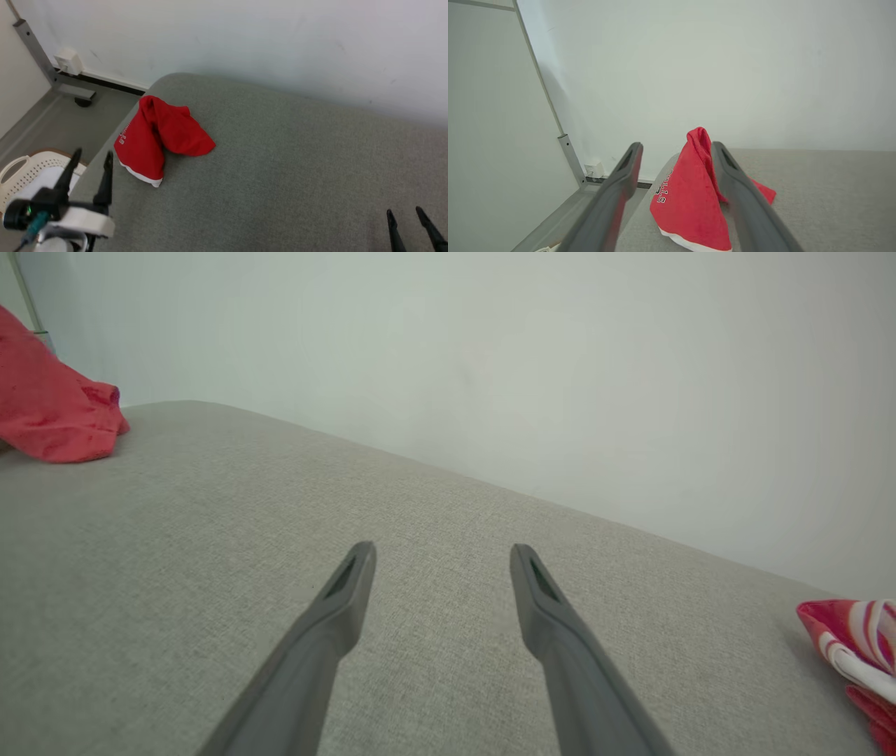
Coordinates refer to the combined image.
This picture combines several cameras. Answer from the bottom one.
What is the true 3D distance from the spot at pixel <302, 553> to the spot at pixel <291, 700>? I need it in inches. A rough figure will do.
Taking depth into account, the spot at pixel <302, 553> and the spot at pixel <291, 700> are 7 in apart.
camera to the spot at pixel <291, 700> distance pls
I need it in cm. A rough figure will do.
From the lens, the spot at pixel <291, 700> is about 6 cm away.
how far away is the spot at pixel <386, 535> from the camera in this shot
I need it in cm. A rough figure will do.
The distance between the lens and the spot at pixel <386, 535> is 26 cm.
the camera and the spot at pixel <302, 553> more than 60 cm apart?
no
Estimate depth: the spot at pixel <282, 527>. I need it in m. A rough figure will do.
The distance between the lens and the spot at pixel <282, 527> is 0.25 m.
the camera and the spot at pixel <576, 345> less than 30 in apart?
yes
